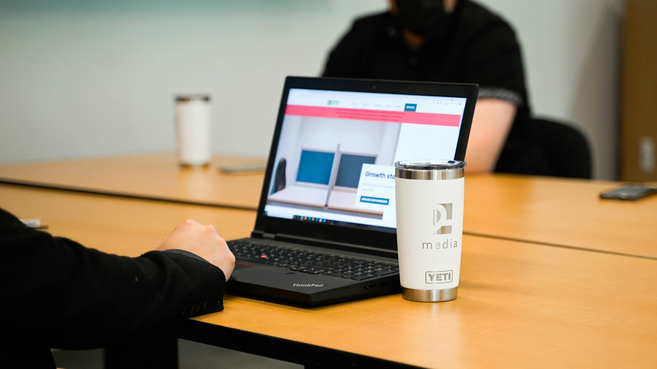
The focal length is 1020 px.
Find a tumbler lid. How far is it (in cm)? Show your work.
Location: (429, 165)
Edges: (395, 165), (466, 164)
Size in the image = √((466 − 395)² + (165 − 164)²) = 71 px
Actual size ≈ 8.7 cm
Depth = focal length × actual size / size in the image = 1020 × 8.7 / 71 = 125.0 cm
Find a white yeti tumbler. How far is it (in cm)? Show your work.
Location: (429, 227)
Edges: (429, 160), (429, 300)
Size in the image = 300 − 160 = 140 px
Actual size ≈ 17.2 cm
Depth = focal length × actual size / size in the image = 1020 × 17.2 / 140 = 125.3 cm
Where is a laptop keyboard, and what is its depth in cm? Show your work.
Location: (309, 260)
Edges: (228, 246), (396, 272)
Size in the image = √((396 − 228)² + (272 − 246)²) = 170 px
Actual size ≈ 22.7 cm
Depth = focal length × actual size / size in the image = 1020 × 22.7 / 170 = 136.2 cm
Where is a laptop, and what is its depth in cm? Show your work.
Location: (343, 185)
Edges: (266, 297), (414, 83)
Size in the image = √((414 − 266)² + (297 − 83)²) = 260 px
Actual size ≈ 36.5 cm
Depth = focal length × actual size / size in the image = 1020 × 36.5 / 260 = 143.2 cm
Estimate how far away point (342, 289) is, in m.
1.233
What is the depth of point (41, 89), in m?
3.260
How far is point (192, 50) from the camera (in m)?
3.722
